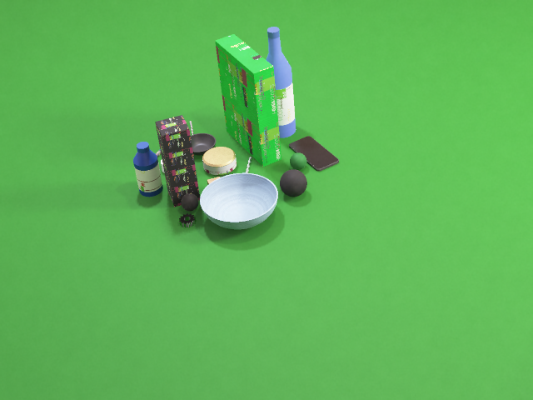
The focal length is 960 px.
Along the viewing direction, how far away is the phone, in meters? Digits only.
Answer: 2.45
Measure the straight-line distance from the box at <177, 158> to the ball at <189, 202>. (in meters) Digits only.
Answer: 0.11
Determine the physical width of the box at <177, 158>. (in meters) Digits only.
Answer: 0.07
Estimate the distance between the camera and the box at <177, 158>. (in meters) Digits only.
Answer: 2.25
